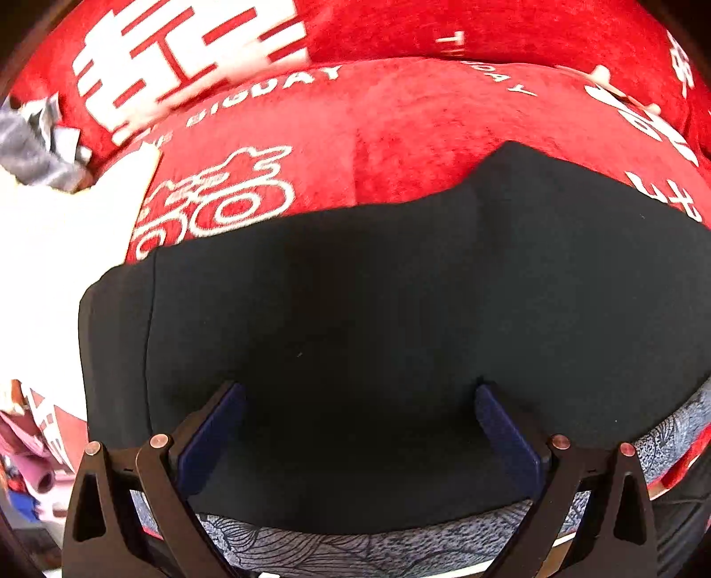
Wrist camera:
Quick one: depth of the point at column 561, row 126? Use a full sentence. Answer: The distance from the camera to the point at column 561, row 126 comes out to 16.4 cm.
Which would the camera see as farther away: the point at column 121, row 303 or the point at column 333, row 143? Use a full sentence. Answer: In this photo, of the point at column 121, row 303 and the point at column 333, row 143, the more distant one is the point at column 333, row 143.
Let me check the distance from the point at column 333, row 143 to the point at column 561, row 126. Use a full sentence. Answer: The distance of the point at column 333, row 143 from the point at column 561, row 126 is about 21.8 cm.
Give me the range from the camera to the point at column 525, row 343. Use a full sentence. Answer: In camera coordinates, the point at column 525, row 343 has a depth of 9.8 cm.
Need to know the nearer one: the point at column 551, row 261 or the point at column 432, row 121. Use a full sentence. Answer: In the comparison between the point at column 551, row 261 and the point at column 432, row 121, the closer to the camera is the point at column 551, row 261.
